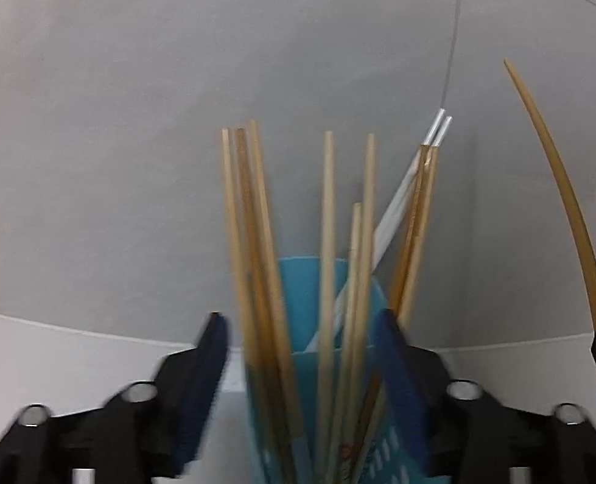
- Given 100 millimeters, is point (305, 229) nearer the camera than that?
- No
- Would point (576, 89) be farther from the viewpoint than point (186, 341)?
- No
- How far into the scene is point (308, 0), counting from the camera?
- ~182 millimeters
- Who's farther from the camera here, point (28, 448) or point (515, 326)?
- Point (515, 326)
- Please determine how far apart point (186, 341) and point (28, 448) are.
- ~281 millimeters
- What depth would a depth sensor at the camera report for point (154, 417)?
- ~72 millimeters
